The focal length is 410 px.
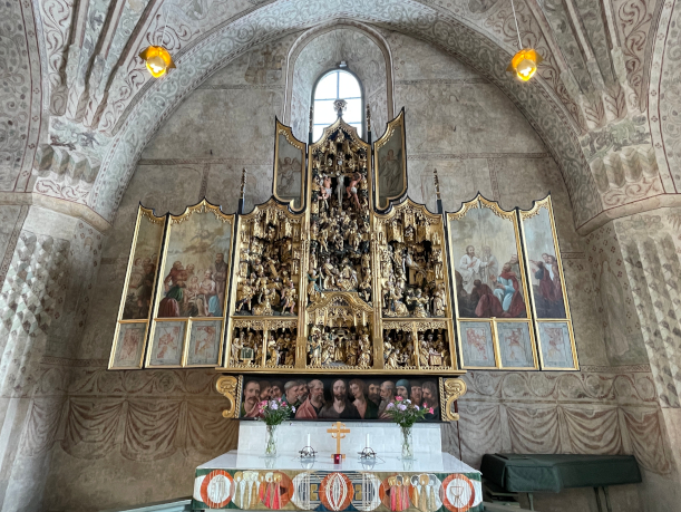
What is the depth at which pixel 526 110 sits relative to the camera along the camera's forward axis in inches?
383

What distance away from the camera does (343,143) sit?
26.5 feet

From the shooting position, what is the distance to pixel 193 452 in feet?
25.4

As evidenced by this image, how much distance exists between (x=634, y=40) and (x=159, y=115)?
1027cm

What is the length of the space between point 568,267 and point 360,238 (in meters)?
4.67

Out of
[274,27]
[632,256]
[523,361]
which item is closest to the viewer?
[523,361]

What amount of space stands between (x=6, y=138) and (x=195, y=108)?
391 cm

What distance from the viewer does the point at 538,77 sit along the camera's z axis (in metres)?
9.02

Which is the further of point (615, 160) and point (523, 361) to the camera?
point (615, 160)

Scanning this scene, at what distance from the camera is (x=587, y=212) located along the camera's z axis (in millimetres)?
8434

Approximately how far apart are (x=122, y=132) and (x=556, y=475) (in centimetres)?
1053

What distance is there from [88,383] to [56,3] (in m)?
7.34

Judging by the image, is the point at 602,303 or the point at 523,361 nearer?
the point at 523,361

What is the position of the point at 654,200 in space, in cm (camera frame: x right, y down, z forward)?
(577, -103, 748)

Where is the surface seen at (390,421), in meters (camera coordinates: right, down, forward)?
(0.79, 2.58, 6.46)

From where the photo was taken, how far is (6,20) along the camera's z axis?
7698 mm

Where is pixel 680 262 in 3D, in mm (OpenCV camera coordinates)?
(5970, 115, 7169)

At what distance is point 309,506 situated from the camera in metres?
5.07

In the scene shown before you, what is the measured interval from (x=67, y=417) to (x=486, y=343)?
796 cm

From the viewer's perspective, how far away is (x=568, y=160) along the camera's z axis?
8.91 metres

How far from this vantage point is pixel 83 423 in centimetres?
799

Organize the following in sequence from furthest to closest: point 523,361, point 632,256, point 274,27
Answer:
1. point 274,27
2. point 632,256
3. point 523,361

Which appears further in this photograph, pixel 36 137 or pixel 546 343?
pixel 36 137
